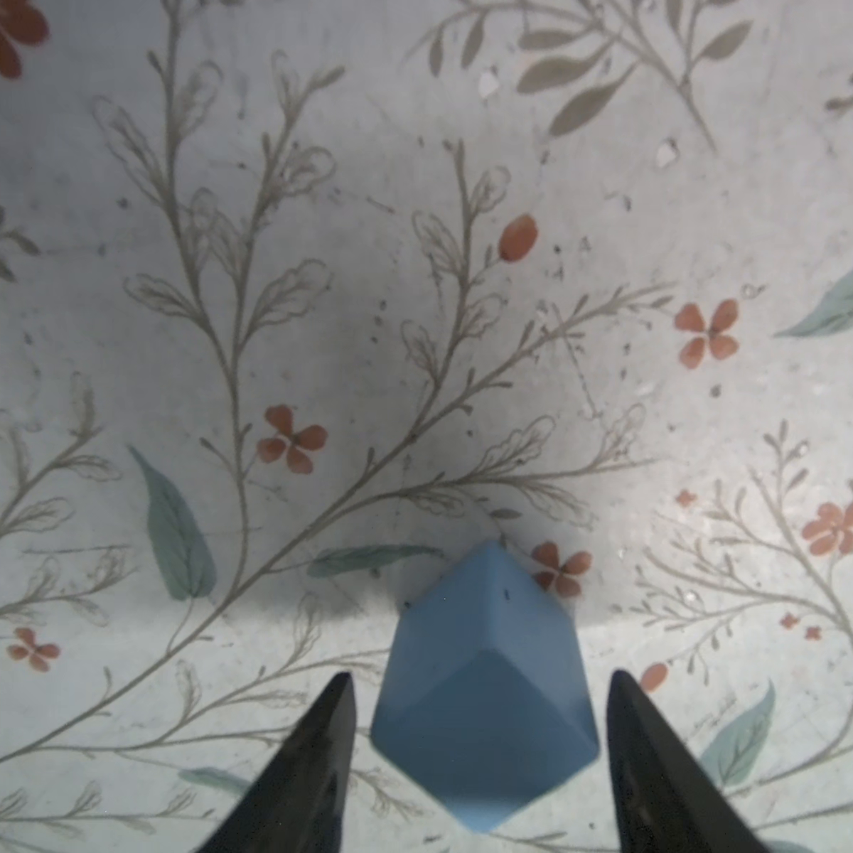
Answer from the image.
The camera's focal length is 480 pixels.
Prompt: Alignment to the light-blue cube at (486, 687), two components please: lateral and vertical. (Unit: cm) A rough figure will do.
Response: Right 0 cm, up 2 cm.

